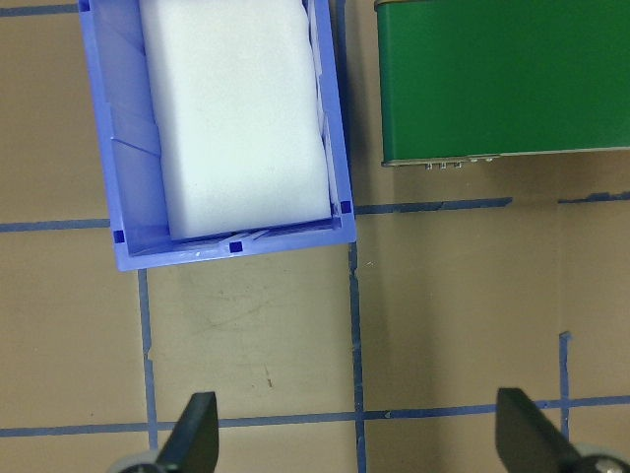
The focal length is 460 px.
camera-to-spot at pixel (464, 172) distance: 51.1 cm.
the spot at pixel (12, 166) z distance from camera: 51.3 cm.
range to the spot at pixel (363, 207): 51.4 cm.
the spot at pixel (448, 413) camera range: 52.7 cm.
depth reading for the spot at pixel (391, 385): 52.6 cm.
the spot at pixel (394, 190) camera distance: 51.2 cm.
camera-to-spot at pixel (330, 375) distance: 52.5 cm.
